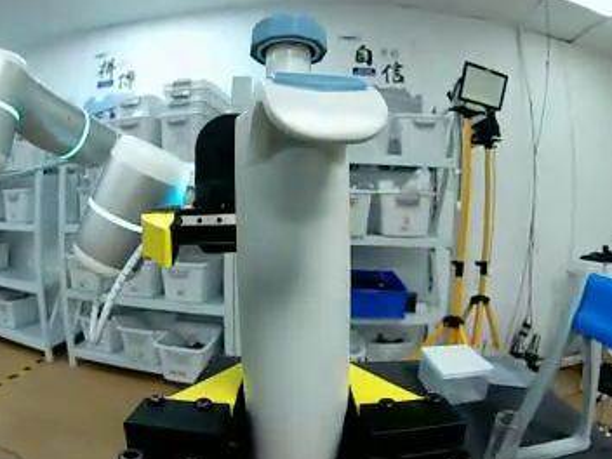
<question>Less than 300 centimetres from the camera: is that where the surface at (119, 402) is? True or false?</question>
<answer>true</answer>
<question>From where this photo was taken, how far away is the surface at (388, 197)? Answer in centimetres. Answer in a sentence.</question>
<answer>The distance from the camera to the surface at (388, 197) is 179.7 centimetres.</answer>
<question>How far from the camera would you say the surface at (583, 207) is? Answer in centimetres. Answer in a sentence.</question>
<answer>The distance from the camera to the surface at (583, 207) is 231.4 centimetres.</answer>
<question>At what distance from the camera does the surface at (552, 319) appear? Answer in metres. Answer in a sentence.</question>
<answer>The surface at (552, 319) appears at a camera distance of 2.361 metres.</answer>
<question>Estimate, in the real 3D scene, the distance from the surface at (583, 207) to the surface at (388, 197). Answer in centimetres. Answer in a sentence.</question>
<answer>The surface at (388, 197) lies at a distance from the surface at (583, 207) of about 187.6 centimetres.</answer>
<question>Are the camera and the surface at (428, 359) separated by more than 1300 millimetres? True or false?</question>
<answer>false</answer>
